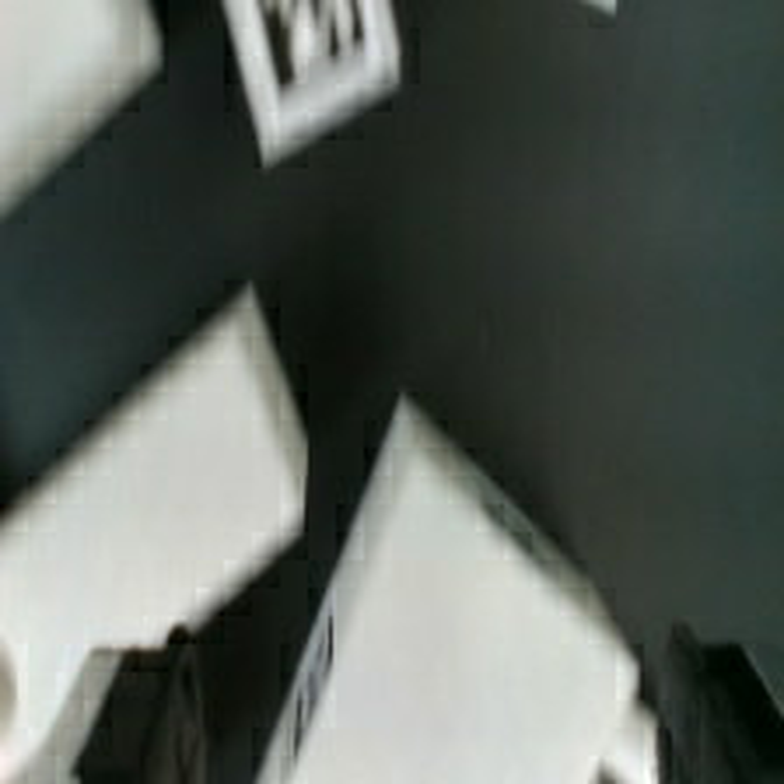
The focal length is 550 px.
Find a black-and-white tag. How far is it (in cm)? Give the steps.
Location: (309, 68)
Edges: (247, 82), (397, 45)
Size in the image = sqrt((397 - 247)**2 + (82 - 45)**2) = 154 px
Real size ~ 3.0 cm
Distance from the camera = focal length * real size / size in the image = 550 * 3.0 / 154 = 10.7 cm
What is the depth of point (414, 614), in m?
0.140
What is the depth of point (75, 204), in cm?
13.9
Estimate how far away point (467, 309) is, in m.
0.153
